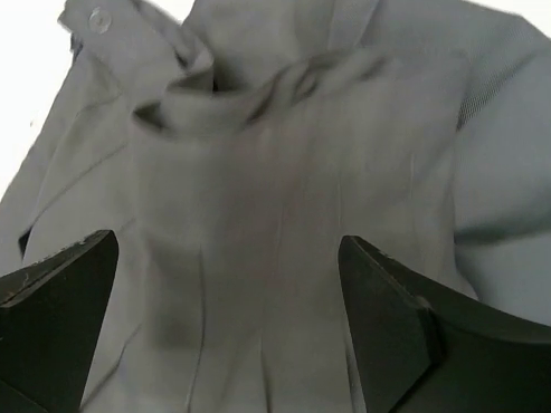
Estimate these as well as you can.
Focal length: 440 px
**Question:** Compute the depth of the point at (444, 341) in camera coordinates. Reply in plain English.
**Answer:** 7.3 centimeters.

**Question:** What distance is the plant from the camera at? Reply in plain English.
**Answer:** I don't see any plant in this image.

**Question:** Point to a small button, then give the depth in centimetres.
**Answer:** (94, 19), 25.5 centimeters

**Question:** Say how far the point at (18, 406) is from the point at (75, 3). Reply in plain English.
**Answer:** It comes to 25.1 centimeters.

